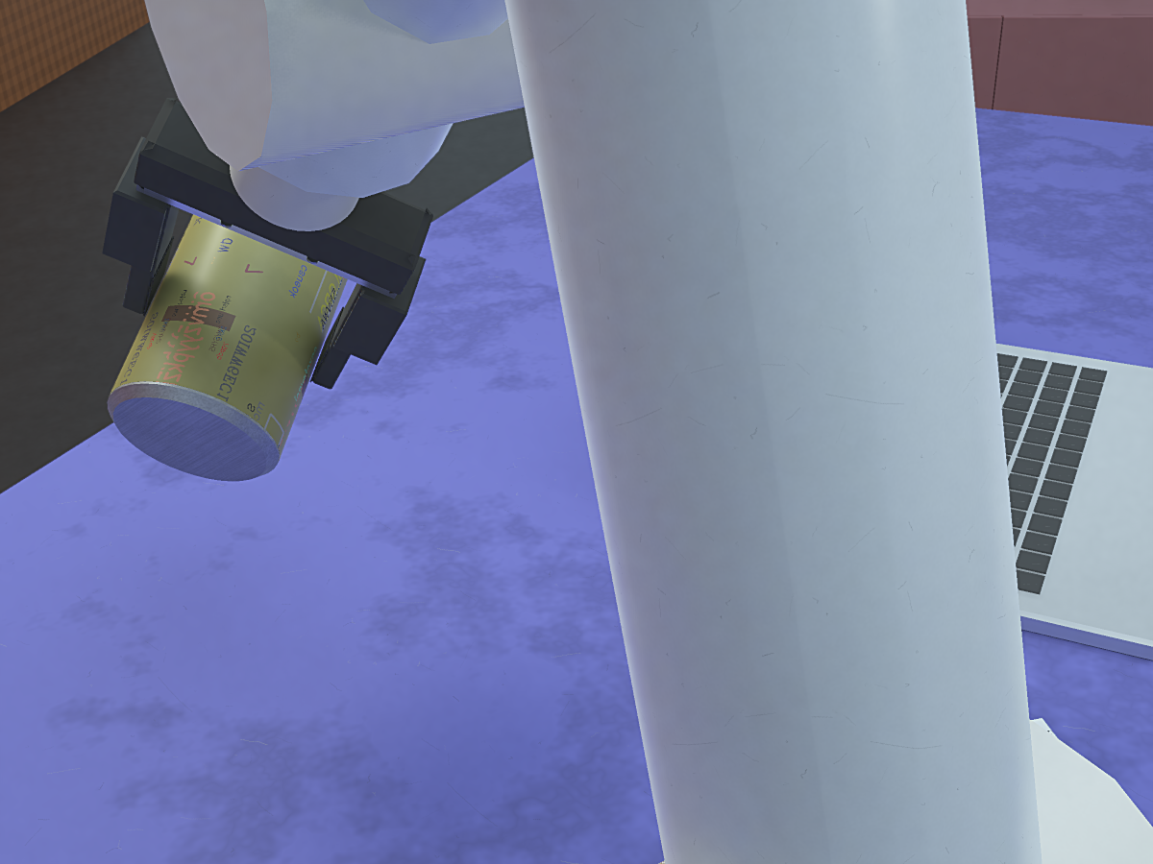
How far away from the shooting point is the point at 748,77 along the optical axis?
21.4 centimetres

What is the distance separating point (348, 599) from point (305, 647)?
0.141 feet

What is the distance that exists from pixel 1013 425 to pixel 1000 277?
0.259 m

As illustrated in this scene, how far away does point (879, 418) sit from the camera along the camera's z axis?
23.1 cm

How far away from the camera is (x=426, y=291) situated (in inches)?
42.60

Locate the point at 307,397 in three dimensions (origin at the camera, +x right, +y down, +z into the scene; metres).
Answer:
(-0.184, -0.023, 0.934)

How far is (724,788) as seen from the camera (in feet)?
0.858

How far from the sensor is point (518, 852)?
1.887 ft

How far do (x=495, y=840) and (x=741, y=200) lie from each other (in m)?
0.424

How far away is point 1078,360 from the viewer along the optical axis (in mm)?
914

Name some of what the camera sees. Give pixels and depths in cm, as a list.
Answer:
- can (224, 355): 55.3 cm

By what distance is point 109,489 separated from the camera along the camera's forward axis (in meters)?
0.841

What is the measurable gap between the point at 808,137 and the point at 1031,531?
577 mm

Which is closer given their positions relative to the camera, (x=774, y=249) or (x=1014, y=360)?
(x=774, y=249)

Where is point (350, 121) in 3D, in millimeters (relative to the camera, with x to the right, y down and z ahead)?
(-61, -84, 368)

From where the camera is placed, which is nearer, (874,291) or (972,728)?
(874,291)

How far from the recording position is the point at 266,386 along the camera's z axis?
56.2 cm

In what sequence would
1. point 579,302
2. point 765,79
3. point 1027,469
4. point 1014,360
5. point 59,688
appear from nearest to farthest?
1. point 765,79
2. point 579,302
3. point 59,688
4. point 1027,469
5. point 1014,360
